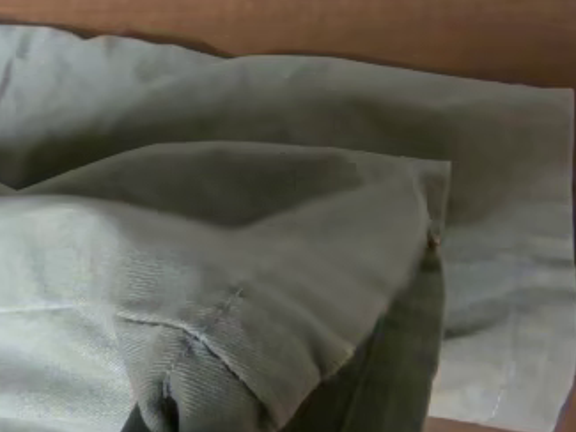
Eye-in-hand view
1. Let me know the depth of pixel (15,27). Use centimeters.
From the viewpoint of this photo, pixel (15,27) is 32.3 centimeters away.
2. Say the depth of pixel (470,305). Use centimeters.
Pixel (470,305) appears at a camera distance of 24.1 centimeters.
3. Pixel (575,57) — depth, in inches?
Pixel (575,57) lies at roughly 10.2 inches from the camera.
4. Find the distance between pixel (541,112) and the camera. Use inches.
Measured from the camera, pixel (541,112) is 10.0 inches away.
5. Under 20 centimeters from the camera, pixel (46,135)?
No.
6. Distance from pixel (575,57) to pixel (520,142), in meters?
A string stretched from pixel (520,142) to pixel (575,57) would measure 0.042 meters.
